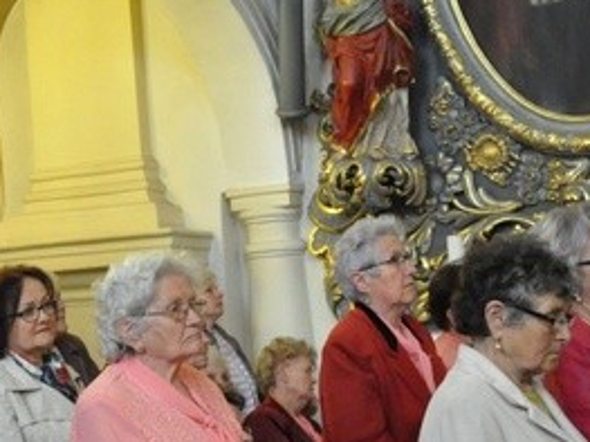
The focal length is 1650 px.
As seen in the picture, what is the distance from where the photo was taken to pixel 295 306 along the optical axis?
8547 millimetres

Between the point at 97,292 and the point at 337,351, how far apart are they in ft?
2.35

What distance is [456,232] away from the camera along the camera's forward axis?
8152mm

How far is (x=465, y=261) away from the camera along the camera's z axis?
132 inches

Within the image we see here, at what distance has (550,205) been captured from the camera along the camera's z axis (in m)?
8.01

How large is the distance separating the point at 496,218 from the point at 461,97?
64 centimetres

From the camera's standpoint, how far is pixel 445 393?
313cm

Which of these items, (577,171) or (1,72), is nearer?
(577,171)

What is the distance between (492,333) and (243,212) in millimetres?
5429

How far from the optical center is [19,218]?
9.10 m

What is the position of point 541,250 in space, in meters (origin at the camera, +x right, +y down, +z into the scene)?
(0.48, 0.06, 3.30)

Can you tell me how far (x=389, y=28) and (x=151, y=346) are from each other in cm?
484

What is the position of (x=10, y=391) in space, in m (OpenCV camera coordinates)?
(-0.74, 0.45, 4.25)

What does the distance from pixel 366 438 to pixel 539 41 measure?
4.44m

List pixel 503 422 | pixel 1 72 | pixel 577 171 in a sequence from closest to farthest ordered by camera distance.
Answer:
pixel 503 422 → pixel 577 171 → pixel 1 72

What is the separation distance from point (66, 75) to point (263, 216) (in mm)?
1472

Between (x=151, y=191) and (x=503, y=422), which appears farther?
(x=151, y=191)

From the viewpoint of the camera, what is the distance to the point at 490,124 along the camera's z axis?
321 inches

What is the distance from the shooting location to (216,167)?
885 centimetres

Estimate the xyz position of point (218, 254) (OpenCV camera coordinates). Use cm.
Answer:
(-41, 18, 879)

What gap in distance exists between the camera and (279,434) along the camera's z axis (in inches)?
226

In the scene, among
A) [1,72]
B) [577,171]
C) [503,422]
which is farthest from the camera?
[1,72]

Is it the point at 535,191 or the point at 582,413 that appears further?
the point at 535,191
